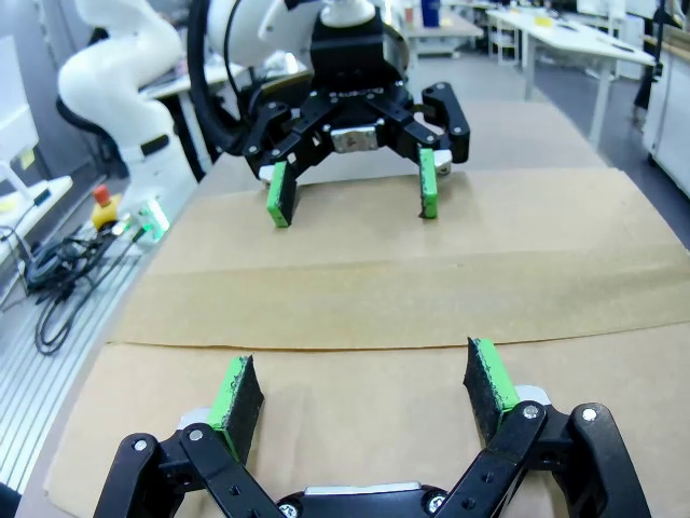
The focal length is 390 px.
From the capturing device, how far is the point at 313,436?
12.8 cm

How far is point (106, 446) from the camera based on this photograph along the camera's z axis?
130 mm

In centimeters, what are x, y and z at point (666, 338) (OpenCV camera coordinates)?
(13.8, 2.9, 12.7)

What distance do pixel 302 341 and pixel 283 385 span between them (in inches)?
0.93

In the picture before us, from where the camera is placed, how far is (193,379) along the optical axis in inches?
6.06

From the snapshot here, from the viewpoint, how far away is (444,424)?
12.4 cm

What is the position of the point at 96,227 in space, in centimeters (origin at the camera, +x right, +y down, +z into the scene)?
(-55.3, -9.6, 74.7)

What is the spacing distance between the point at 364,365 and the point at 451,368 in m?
0.033

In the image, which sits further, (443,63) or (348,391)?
(443,63)

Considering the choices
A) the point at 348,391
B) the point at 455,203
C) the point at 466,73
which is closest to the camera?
the point at 348,391

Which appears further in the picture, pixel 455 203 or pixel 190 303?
pixel 455 203

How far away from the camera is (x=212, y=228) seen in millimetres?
255

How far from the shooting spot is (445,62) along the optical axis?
4.013 meters

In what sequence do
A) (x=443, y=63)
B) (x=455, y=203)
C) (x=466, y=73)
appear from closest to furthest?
(x=455, y=203) < (x=466, y=73) < (x=443, y=63)

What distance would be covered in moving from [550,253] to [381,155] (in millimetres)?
384

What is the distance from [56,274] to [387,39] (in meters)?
0.753

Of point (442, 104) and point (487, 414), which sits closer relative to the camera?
point (487, 414)

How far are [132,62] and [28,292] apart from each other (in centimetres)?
54.0

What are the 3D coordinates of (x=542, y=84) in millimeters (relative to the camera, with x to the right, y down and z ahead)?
(2040, -1921, 3397)

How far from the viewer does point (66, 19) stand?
234.1 cm

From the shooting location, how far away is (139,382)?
6.10 inches

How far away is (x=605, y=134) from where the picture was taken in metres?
2.481

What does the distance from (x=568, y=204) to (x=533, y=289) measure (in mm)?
82
